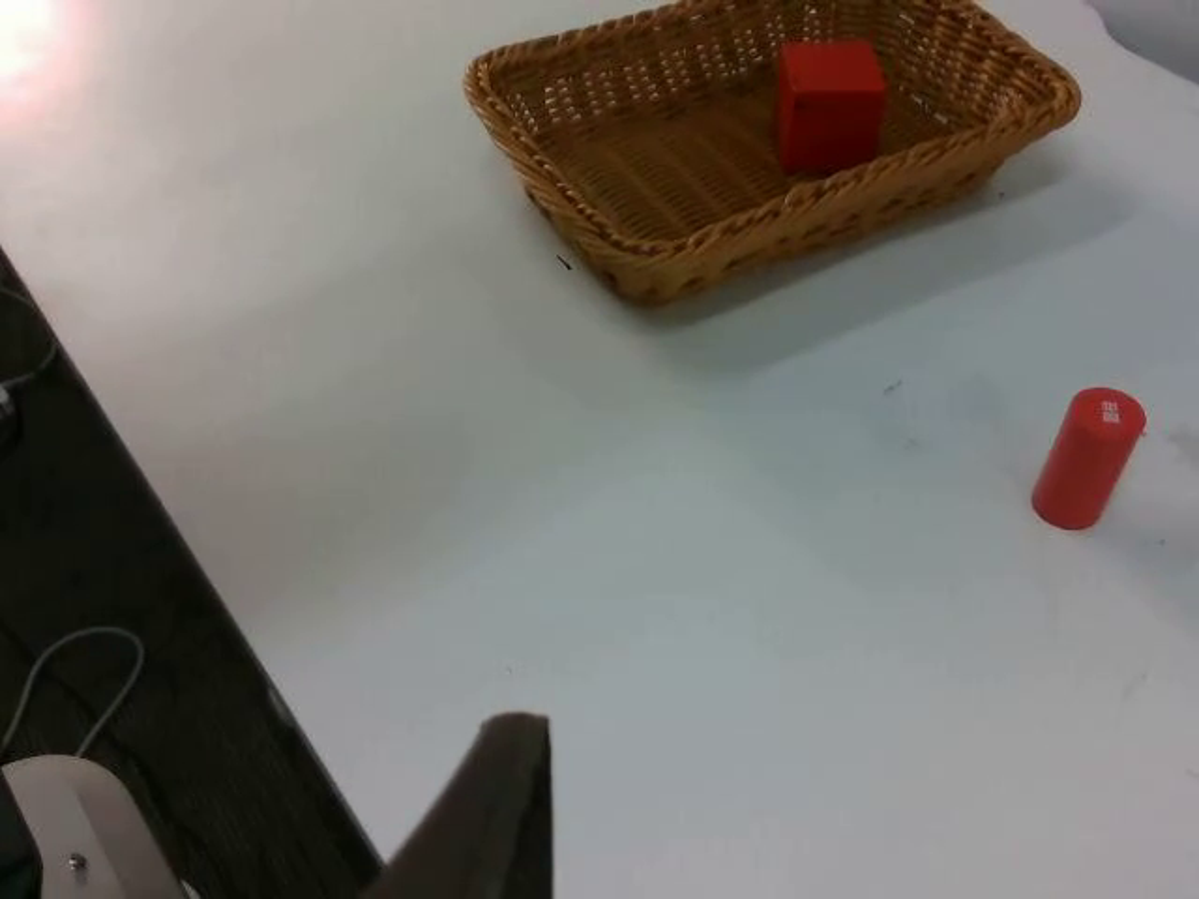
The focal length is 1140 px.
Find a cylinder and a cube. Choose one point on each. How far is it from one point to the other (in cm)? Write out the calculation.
Cylinder: at (1085, 459), depth ≈ 45.8 cm
Cube: at (828, 105), depth ≈ 59.5 cm
Offset across the image ≈ 20.1 cm
Depth offset = 59.5 − 45.8 = 13.7 cm
Total distance = √(offset across the image² + depth offset²) = √(20.1² + 13.7²) = 24.3 cm
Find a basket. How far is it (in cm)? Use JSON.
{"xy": [637, 253], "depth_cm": 52.2}
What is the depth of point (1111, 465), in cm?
45.7
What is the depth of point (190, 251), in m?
0.608
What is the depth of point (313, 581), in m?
0.469
